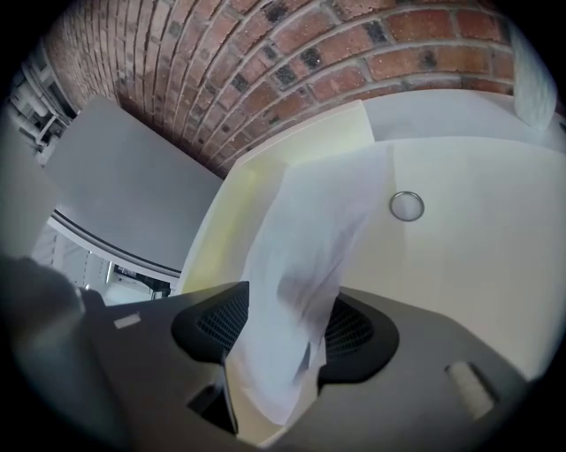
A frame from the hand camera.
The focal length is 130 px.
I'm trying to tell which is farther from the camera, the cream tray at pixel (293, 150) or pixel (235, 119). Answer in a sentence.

When the cream tray at pixel (293, 150) and pixel (235, 119) are compared by camera distance, the farther is pixel (235, 119).

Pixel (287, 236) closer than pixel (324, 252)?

Nope

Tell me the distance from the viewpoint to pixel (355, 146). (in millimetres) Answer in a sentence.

From the look of it, pixel (355, 146) is 137 millimeters from the camera.

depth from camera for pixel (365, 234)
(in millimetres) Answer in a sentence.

From the look of it, pixel (365, 234) is 105 millimeters from the camera.

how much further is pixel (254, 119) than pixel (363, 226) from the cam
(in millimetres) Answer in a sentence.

Pixel (254, 119) is more remote from the camera than pixel (363, 226) by 218 millimeters.

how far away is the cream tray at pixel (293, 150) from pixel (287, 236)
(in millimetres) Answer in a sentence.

As the crow flies, pixel (287, 236) to the cream tray at pixel (293, 150) is 125 millimeters.

